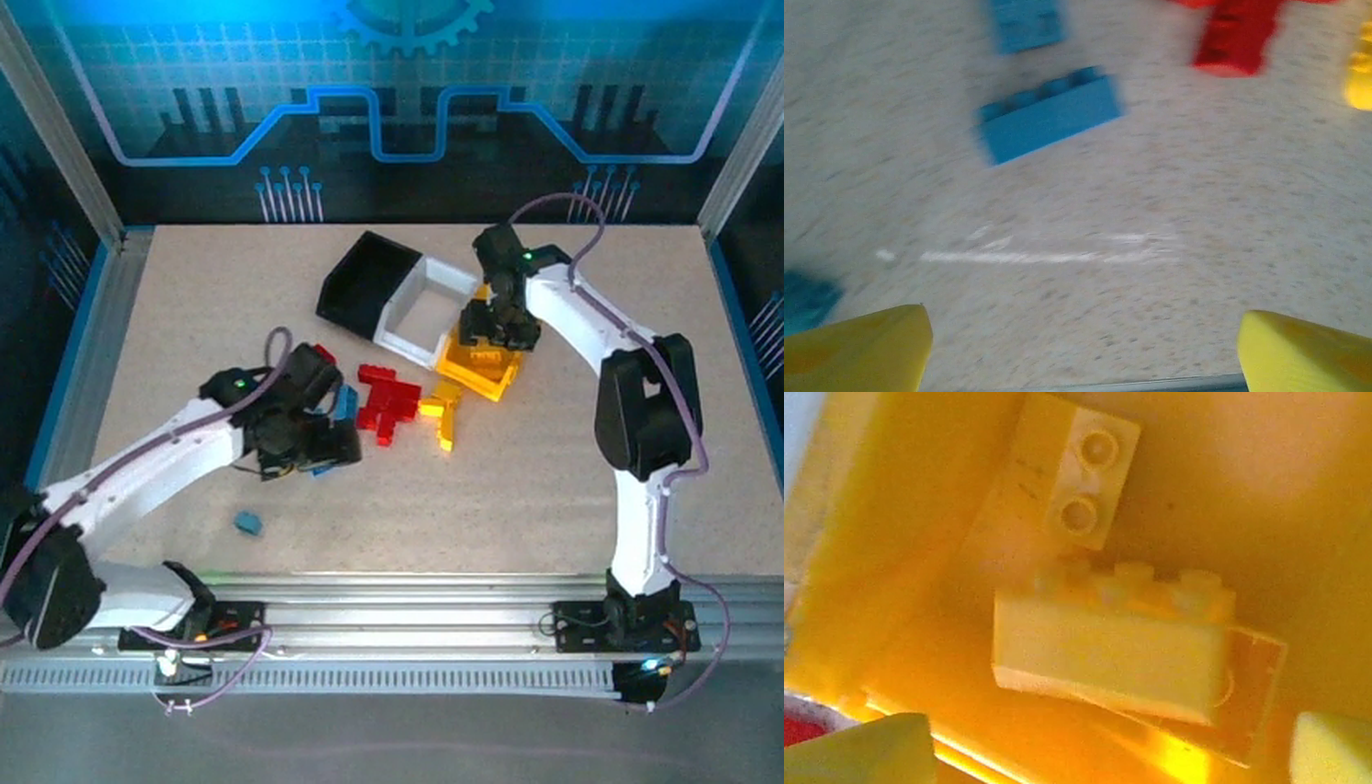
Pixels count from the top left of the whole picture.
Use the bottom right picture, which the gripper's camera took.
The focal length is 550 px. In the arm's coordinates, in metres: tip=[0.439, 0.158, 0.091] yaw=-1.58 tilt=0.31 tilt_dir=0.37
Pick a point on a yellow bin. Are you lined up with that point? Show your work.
Yellow bin: at (878, 475)
Spot straight below the gripper: (1125, 674)
Offset right in the image ~ -0.042 m
Offset up in the image ~ 0.045 m
Image right, in the arm's axes = (cos(yaw), sin(yaw)) = (cos(-1.58), sin(-1.58)) = (-0.009, -1.000)
Image up, in the arm's axes = (-sin(yaw), cos(yaw)) = (1.000, -0.009)
Move = offset right * image right + offset up * image up = -0.042 * (-0.009, -1.000) + 0.045 * (1.000, -0.009) = (0.045, 0.042) m
Goal = tip + move = (0.439, 0.158) + (0.045, 0.042) = (0.484, 0.200) m
Distance to move = sqrt(0.045**2 + 0.042**2) = 0.062 m
Lined up (within 0.02 m)? 0.062 >= 0.02, so no
